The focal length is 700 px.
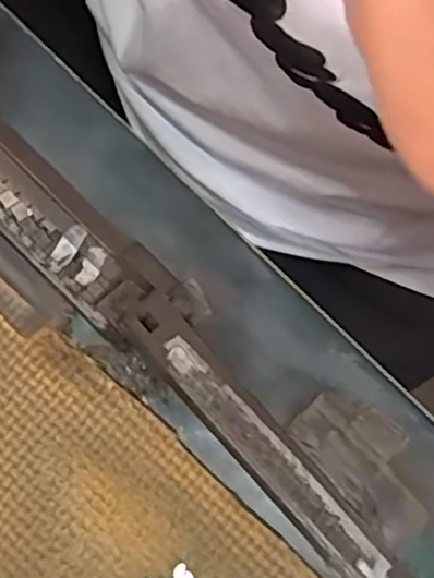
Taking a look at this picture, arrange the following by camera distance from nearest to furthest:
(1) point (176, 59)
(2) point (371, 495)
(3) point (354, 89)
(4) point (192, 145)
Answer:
(3) point (354, 89) → (2) point (371, 495) → (1) point (176, 59) → (4) point (192, 145)

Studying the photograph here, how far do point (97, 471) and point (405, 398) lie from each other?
0.125 metres

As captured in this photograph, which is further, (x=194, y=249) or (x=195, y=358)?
(x=194, y=249)

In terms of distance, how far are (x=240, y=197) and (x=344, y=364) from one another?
0.131 metres

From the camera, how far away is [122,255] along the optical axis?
0.267 m

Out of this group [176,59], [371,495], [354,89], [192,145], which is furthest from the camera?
[192,145]

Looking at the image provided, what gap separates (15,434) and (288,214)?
18.9cm

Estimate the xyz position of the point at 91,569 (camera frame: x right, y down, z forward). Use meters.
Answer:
(-0.046, 0.103, 0.253)

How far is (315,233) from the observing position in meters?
0.378

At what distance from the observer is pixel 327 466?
271 mm

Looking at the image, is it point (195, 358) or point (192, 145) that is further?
point (192, 145)

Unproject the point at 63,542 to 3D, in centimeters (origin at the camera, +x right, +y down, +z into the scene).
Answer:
(-5.6, 9.3, 25.4)

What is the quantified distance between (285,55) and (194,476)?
0.156m

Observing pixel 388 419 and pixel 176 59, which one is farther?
pixel 176 59

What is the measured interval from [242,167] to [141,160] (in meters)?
0.096

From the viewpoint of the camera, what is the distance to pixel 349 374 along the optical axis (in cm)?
28.4

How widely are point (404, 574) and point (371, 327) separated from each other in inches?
8.07

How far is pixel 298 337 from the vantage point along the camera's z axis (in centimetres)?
28.5

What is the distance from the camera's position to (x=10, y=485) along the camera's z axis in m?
0.255

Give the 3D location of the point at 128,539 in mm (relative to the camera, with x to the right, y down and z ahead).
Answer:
(-33, 93, 257)

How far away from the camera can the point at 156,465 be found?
26.1 centimetres

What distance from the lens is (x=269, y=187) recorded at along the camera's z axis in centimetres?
37.3

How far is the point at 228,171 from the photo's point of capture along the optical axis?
0.379 meters
